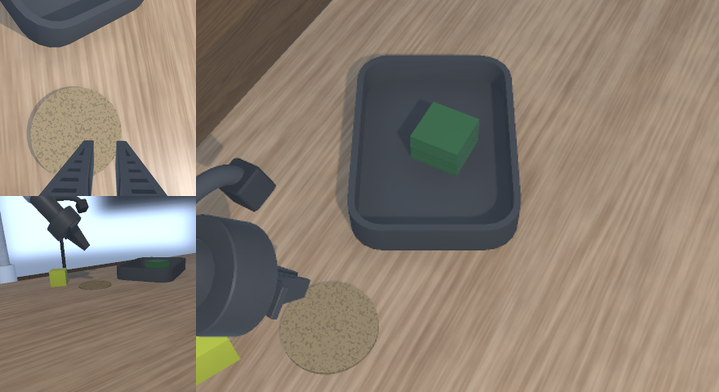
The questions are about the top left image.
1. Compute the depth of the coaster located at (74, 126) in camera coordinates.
Approximately 18.2 cm.
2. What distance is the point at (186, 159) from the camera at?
About 21.2 cm.
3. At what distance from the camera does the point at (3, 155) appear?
16.6 cm or so.
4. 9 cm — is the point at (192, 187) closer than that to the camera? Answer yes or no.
no
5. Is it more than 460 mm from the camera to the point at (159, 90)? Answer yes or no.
no
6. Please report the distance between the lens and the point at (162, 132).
About 21.0 cm.
